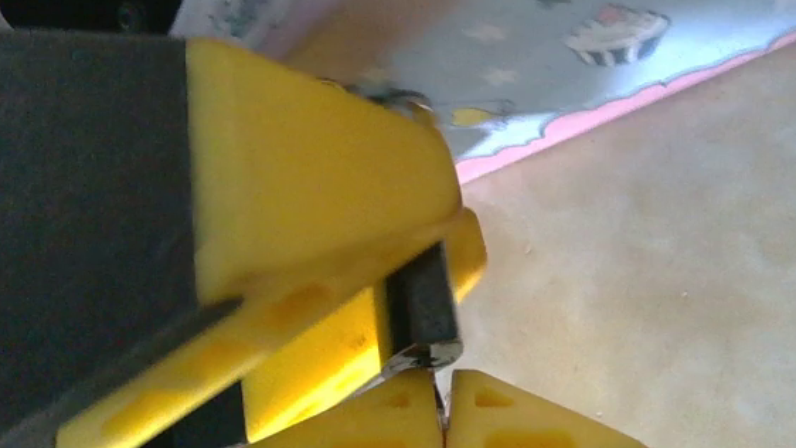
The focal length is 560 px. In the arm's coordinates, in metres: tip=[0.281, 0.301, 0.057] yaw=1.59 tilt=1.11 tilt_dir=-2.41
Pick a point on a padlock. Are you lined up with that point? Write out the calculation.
Padlock: at (424, 302)
Spot straight below the gripper: (603, 383)
Error right in the picture ≈ 0.012 m (measured parallel to the ground, though from here the point appears left of the landing spot)
Error up in the picture ≈ 0.015 m
Picture right, in the arm's axes = (cos(yaw), sin(yaw)) = (cos(1.59), sin(1.59)) = (-0.019, 1.000)
Picture up, in the arm's axes = (-sin(yaw), cos(yaw)) = (-1.000, -0.019)
Move = error right × picture right + error up × picture up = 0.012 × (-0.019, 1.000) + 0.015 × (-1.000, -0.019) = (-0.015, 0.012) m
New position = tip + move = (0.281, 0.301) + (-0.015, 0.012) = (0.266, 0.313) m
Length of the move = √((-0.015)² + 0.012²) = 0.019 m
Lined up (within 0.02 m)? 0.019 < 0.02, so yes
